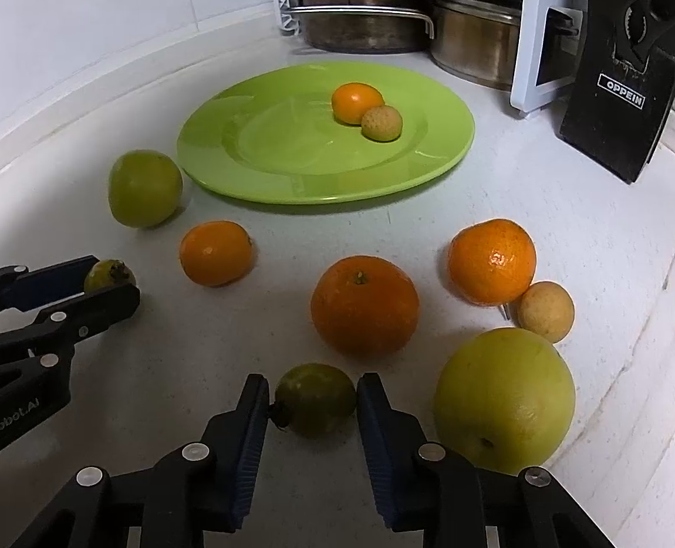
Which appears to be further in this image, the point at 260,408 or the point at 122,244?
the point at 122,244

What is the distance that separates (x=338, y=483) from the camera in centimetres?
11.7

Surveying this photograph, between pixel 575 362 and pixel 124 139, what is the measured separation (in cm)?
40.1

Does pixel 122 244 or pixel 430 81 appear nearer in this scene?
pixel 122 244

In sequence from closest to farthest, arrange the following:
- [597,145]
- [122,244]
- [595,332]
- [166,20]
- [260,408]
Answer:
[260,408] < [595,332] < [122,244] < [597,145] < [166,20]

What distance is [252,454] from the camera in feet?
0.271

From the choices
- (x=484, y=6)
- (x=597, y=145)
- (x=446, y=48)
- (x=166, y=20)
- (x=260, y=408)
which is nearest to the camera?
(x=260, y=408)

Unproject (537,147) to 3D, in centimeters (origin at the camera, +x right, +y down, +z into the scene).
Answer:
(16.3, -10.3, 24.9)

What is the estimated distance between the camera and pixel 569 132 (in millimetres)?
247

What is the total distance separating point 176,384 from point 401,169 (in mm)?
165

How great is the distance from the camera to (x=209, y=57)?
1.447 feet

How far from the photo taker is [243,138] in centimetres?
25.9

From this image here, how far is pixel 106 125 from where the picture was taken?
0.334 meters

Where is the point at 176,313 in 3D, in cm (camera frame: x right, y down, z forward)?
(-7.9, 1.9, 16.7)

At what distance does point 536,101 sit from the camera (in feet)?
0.869

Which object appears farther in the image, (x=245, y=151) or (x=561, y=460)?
(x=245, y=151)

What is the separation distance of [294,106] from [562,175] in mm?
224

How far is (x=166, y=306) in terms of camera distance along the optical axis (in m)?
0.169

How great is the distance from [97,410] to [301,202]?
14.7 cm

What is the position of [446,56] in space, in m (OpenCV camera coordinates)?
(0.123, -0.238, 0.333)

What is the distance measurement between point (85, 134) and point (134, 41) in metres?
0.163

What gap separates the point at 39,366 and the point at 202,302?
0.303ft

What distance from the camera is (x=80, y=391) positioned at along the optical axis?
0.139m
